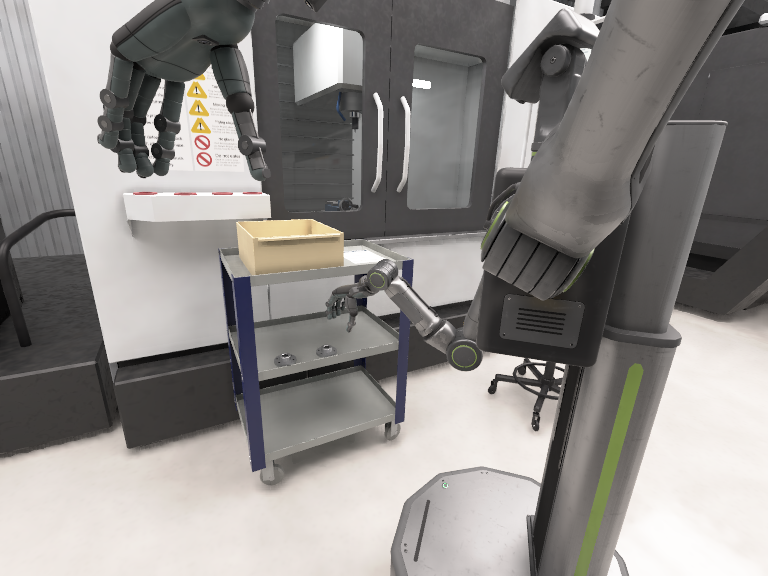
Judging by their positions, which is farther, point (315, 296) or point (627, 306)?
point (315, 296)

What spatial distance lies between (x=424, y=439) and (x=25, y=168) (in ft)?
13.473

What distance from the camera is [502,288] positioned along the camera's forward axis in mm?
575

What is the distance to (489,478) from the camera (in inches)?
46.13

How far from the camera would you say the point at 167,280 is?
5.080ft

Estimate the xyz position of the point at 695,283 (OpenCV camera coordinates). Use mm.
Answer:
(2745, -40, 3285)

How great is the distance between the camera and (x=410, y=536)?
38.60 inches

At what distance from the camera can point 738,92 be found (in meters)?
3.281

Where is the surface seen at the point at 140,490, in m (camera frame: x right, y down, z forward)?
(-0.911, 0.757, 1.394)

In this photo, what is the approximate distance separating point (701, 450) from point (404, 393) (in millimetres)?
1391

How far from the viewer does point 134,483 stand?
1423 mm

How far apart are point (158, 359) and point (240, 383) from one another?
0.362m

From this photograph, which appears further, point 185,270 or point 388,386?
point 388,386

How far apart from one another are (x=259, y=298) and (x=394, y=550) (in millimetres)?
1187

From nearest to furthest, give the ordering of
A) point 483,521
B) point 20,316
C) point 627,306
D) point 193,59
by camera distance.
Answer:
point 193,59
point 627,306
point 483,521
point 20,316

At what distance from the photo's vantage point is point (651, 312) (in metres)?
0.596

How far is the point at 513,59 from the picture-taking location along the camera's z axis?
2042mm

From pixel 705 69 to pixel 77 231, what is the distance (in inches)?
241.52

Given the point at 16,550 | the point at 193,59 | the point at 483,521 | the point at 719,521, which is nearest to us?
the point at 193,59

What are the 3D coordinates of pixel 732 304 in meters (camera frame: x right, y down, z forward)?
(2.878, 0.136, 3.078)

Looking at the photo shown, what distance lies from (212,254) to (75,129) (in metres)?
0.606

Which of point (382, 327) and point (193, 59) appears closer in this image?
point (193, 59)

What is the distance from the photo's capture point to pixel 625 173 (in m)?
0.287
